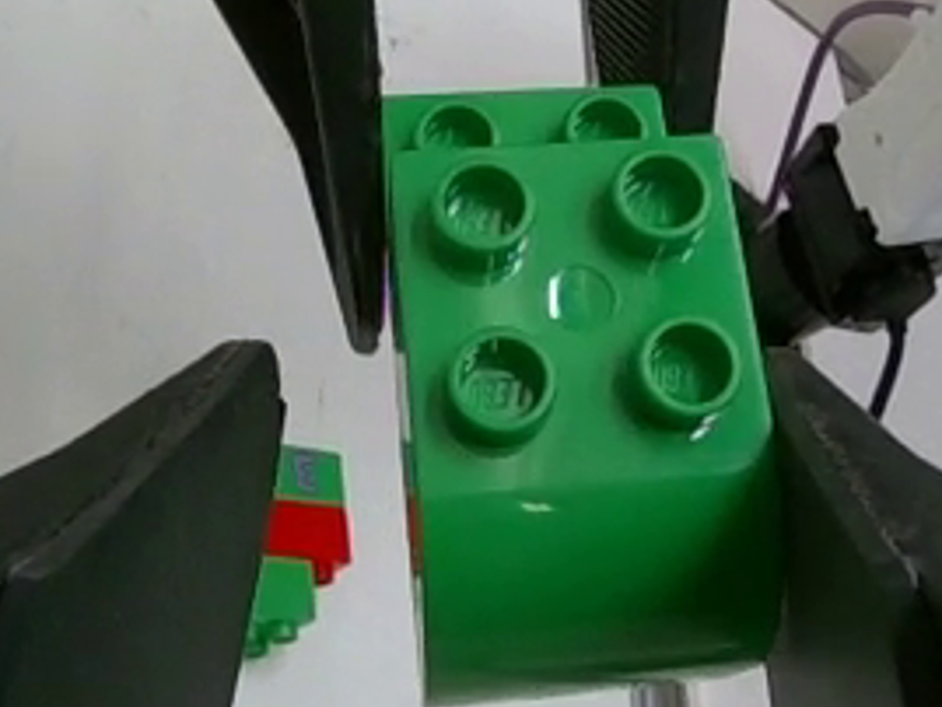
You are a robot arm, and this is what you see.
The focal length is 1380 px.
The depth at the small green brick at [292, 624] is 17 inches.
The segment joining the small green brick at [292, 624] and the lego at [590, 414] has a length of 13 inches.
